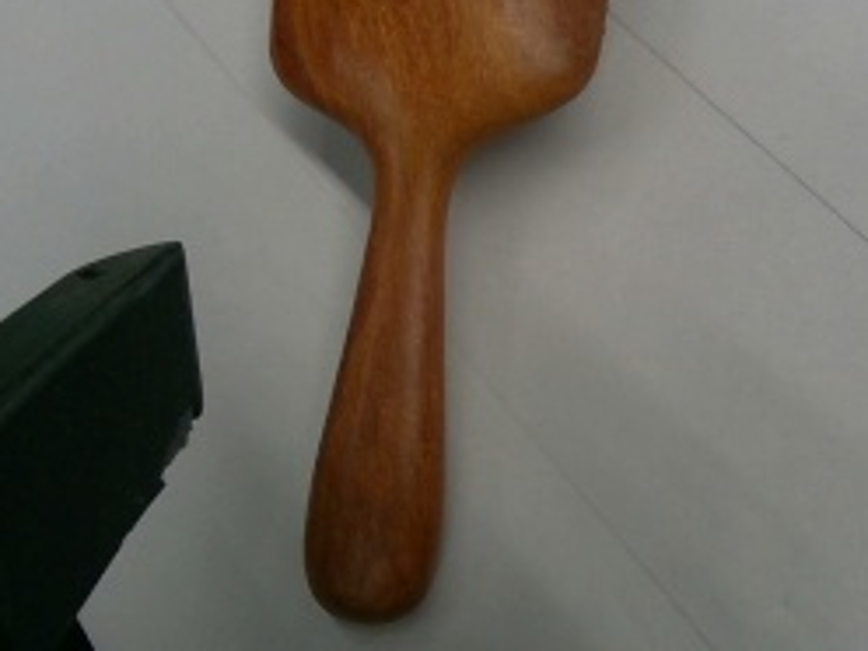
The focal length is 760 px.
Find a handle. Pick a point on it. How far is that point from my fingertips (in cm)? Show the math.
Where the fingertips would meet: at (558, 288), depth: about 11.2 cm
Handle: at (372, 519), depth: about 16.0 cm
Forward = object depth - fingertip depth = 16.0 - 11.2 = 4.8 cm
Right of the fingertips: about -3.5 cm
Down from the fingertips: about 5.2 cm
Straight-line distance = sqrt(forward^2 + right^2 + down^2) = sqrt(4.8^2 + (-3.5)^2 + 5.2^2) = 7.9 cm
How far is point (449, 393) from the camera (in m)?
0.186
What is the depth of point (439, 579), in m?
0.173
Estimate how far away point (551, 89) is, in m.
0.172
